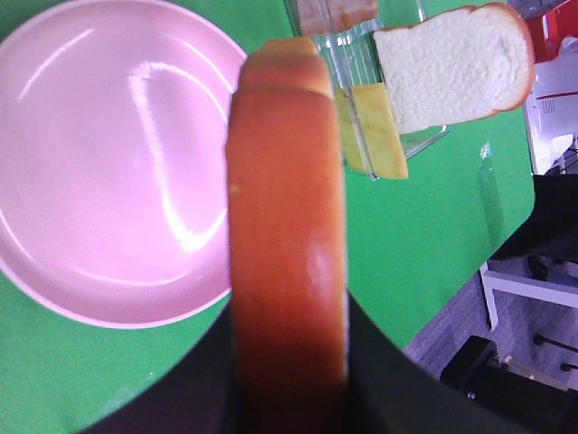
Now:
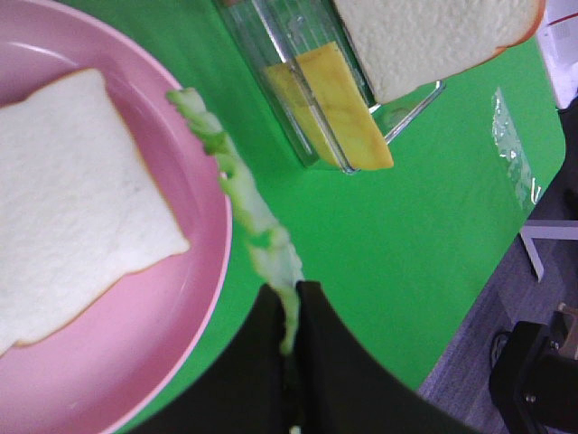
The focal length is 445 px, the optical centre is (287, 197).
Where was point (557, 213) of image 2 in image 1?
[519, 271]
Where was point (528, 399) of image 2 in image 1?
[469, 396]
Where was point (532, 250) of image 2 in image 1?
[490, 299]
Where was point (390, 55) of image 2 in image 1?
[413, 99]
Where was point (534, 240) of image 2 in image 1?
[494, 291]
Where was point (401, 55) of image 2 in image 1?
[421, 100]
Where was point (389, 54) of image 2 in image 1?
[412, 98]
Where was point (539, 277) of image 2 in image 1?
[493, 326]
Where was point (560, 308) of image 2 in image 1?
[506, 360]
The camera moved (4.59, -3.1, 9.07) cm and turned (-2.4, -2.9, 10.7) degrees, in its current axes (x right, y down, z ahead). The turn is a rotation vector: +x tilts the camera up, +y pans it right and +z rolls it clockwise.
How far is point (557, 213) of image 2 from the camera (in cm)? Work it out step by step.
Same point in image 1: (519, 271)
Lens distortion: small
With the camera's turn undone = (519, 271) rotated by (2.4, 2.9, -10.7) degrees = (556, 206)
Shift in y = 206 - 213 = -7 px, too small to triangulate
Depth by eye ≈ 220.6 cm
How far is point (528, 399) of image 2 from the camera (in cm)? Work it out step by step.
Same point in image 1: (469, 396)
Lens distortion: small
With the camera's turn undone = (469, 396) rotated by (2.4, 2.9, -10.7) degrees = (525, 339)
Shift in y = 339 - 399 = -60 px
Pixels from centre = 339 - 197 = 142 px
Depth = (focal length · move down - pixels from centre · move ahead) / shift = (445 · (-3.1) - 142 · 9.07) / (-60) = (-1379.5 - 1287.94) / (-60) = -2667.44 / (-60) = 44.5 cm
